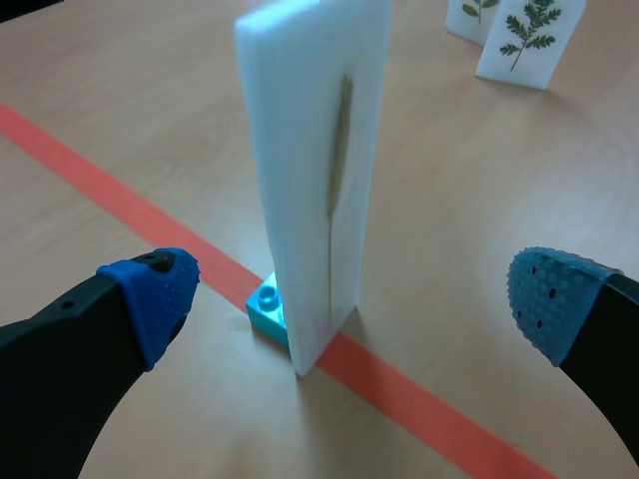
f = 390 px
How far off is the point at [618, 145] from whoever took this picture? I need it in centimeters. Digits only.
26

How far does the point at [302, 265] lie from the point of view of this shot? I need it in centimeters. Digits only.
11

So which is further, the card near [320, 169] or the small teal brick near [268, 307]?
small teal brick

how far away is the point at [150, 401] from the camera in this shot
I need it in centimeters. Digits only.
16

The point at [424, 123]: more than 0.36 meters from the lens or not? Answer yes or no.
No

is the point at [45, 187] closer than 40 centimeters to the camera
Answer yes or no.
Yes

